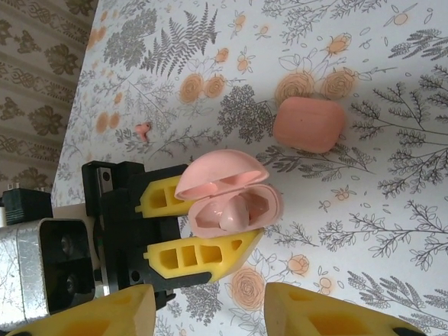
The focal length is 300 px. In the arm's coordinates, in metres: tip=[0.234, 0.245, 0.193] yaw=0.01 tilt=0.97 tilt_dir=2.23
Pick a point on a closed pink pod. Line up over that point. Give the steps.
Closed pink pod: at (309, 123)
Going straight down, the gripper lands at: (365, 276)
Offset right in the image ≈ -0.019 m
Offset up in the image ≈ 0.124 m
Image right, in the arm's axes = (cos(yaw), sin(yaw)) = (cos(0.01), sin(0.01)) = (1.000, 0.010)
Image up, in the arm's axes = (-sin(yaw), cos(yaw)) = (-0.010, 1.000)
Move = offset right × image right + offset up × image up = -0.019 × (1.000, 0.010) + 0.124 × (-0.010, 1.000) = (-0.020, 0.124) m
New position = tip + move = (0.234, 0.245) + (-0.020, 0.124) = (0.214, 0.369) m
Length of the move = √((-0.020)² + 0.124²) = 0.126 m
Lined up before the move (within 0.02 m)? 0.126 ≥ 0.02, so no
